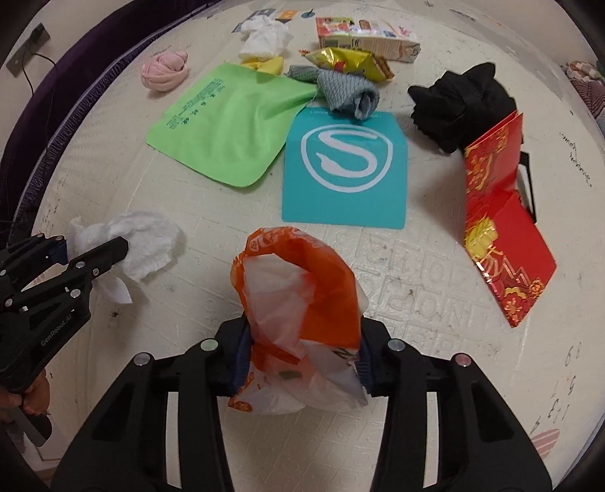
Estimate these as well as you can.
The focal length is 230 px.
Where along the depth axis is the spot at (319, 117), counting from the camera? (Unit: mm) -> The spot at (319, 117) sits about 177 millimeters away.
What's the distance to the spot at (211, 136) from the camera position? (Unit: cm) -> It's 19.2 centimeters away.
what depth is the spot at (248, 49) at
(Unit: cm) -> Around 20.2 centimeters.
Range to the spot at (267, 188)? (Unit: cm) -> Around 17.2 centimeters.
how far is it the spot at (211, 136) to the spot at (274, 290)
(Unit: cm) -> Close to 17.4 centimeters.
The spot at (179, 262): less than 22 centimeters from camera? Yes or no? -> Yes
